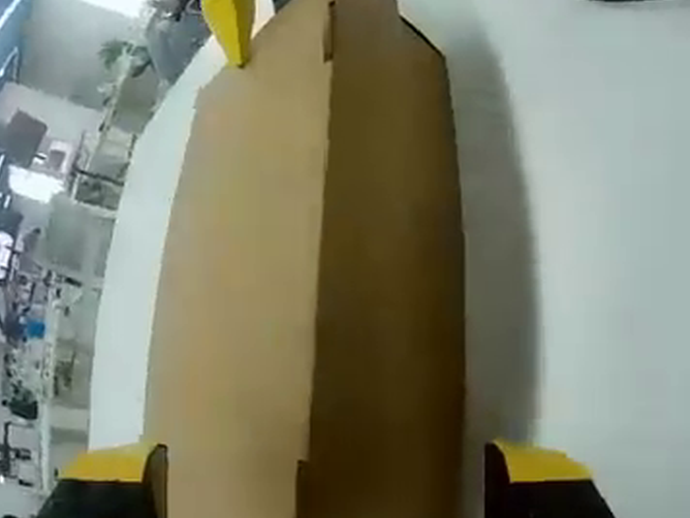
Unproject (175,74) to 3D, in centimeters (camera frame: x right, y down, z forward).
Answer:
(-139.6, -156.1, 297.7)

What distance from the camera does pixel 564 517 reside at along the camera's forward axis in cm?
6.3

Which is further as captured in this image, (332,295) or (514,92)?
(514,92)

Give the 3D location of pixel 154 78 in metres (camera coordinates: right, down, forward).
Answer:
(-1.802, -1.753, 3.353)

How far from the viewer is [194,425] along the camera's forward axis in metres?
0.156

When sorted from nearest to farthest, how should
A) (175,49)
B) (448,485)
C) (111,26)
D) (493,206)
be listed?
(448,485) → (493,206) → (175,49) → (111,26)

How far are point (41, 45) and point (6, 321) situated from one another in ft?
13.279

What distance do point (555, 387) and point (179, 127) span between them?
70.6cm

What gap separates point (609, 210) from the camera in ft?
0.465

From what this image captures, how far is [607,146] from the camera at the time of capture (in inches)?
5.76

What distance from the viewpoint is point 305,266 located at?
0.125 meters

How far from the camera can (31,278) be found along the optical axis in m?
2.679

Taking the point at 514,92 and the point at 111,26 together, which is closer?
the point at 514,92

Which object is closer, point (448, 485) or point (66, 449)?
point (448, 485)

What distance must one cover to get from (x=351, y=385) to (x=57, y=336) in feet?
10.424

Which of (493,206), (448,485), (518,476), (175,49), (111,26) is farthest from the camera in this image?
(111,26)

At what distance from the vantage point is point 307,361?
114 millimetres

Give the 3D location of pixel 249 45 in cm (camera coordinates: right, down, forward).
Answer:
(-5.3, -12.2, 20.6)

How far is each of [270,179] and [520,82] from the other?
14.0 centimetres

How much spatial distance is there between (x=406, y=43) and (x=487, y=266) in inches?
4.75

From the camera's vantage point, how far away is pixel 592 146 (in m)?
0.152

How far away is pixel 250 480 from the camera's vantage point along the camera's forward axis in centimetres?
11.8

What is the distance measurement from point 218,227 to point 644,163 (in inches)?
7.44
